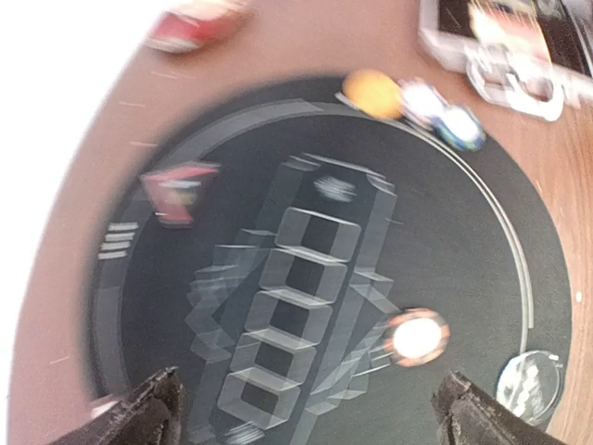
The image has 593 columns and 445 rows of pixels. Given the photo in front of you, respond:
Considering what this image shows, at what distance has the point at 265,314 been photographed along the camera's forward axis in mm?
239

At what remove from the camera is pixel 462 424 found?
0.073 m

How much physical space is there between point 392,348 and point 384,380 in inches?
1.00

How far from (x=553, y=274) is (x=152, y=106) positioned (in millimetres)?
459

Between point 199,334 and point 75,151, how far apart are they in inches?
12.94

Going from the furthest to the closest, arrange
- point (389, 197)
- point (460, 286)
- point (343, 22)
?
point (343, 22) → point (389, 197) → point (460, 286)

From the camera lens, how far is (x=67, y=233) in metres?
0.313

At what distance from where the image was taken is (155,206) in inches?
11.35

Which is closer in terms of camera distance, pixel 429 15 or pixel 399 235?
pixel 399 235

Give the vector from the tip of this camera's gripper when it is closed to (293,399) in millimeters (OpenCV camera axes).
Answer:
(-10, 75, 124)

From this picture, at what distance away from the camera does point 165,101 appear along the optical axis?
13.09 inches

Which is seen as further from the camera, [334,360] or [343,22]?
[343,22]

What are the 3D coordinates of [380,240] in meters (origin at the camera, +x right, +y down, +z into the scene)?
(0.058, 0.007, 0.238)

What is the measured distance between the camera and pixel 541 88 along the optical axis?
23.5cm

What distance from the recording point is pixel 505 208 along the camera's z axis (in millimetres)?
223

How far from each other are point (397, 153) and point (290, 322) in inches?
6.50

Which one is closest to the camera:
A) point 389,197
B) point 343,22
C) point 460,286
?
point 460,286

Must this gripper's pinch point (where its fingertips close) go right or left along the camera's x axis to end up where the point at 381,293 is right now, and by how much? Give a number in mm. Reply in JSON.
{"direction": "right", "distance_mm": 56}

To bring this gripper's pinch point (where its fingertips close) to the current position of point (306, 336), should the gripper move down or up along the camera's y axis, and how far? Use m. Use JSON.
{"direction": "down", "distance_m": 0.027}

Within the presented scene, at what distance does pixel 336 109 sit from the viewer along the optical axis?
0.910ft

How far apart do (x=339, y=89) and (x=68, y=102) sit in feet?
1.349

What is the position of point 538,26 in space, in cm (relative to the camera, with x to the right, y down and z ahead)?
(27.4, -24.1, 23.9)

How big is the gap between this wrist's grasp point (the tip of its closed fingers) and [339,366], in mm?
135

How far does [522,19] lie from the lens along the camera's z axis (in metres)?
0.246

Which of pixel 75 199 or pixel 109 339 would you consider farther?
pixel 75 199

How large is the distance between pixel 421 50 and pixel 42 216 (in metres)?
0.531

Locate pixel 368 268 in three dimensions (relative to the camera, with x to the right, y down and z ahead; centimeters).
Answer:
(4.8, 2.8, 23.4)
